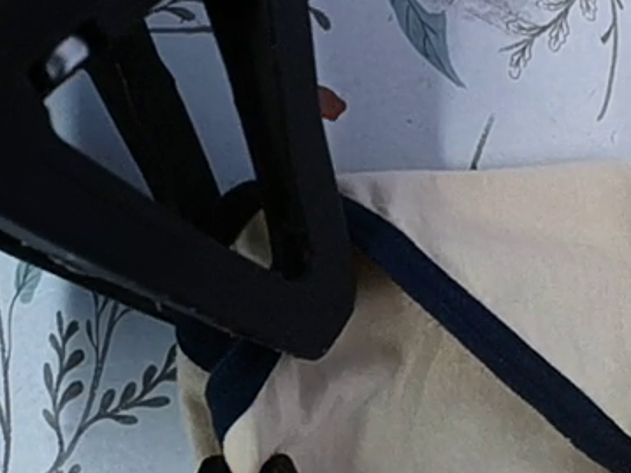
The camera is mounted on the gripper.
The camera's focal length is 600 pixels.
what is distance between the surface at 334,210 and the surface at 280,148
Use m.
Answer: 0.015m
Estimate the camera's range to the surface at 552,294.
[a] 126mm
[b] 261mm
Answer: a
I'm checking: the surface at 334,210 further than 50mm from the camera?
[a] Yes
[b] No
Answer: a
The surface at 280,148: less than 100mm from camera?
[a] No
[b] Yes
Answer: b
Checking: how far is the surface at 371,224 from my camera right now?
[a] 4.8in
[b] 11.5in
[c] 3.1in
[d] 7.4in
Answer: a
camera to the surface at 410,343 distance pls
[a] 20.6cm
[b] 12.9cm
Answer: b
